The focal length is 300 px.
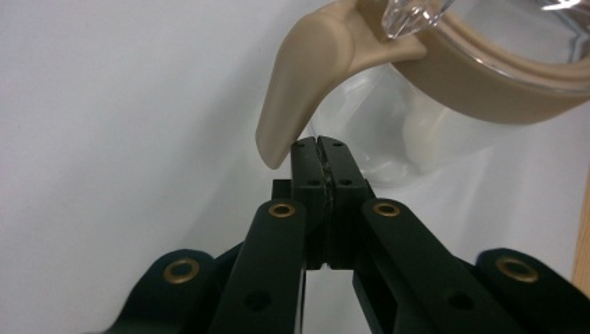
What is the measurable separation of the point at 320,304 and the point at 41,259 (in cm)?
11.5

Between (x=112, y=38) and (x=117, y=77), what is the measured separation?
23mm

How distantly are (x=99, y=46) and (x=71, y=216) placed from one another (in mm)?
86

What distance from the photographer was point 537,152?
181 mm

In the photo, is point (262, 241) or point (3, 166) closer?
point (262, 241)

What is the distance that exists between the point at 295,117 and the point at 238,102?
68 millimetres

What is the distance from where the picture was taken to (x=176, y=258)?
63 mm

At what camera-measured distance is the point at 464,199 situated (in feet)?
0.53

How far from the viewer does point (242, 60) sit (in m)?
0.16

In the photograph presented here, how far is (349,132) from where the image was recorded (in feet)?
0.53

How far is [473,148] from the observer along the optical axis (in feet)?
0.57

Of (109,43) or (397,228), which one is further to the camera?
(109,43)

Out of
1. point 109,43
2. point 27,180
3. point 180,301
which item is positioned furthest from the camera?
point 109,43

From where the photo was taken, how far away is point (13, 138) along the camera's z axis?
0.13 m

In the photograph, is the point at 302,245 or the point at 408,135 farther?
the point at 408,135

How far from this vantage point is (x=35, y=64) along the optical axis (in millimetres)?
142

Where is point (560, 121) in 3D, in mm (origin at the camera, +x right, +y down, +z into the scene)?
(169, -29, 192)

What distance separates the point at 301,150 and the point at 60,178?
106 millimetres

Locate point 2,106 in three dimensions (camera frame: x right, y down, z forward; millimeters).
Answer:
(-131, -27, 134)

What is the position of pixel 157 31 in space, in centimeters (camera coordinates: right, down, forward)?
(-7.3, -7.2, 16.0)

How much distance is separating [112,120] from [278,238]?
4.61 inches

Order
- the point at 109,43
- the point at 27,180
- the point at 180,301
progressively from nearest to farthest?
1. the point at 180,301
2. the point at 27,180
3. the point at 109,43

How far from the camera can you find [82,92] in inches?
5.61
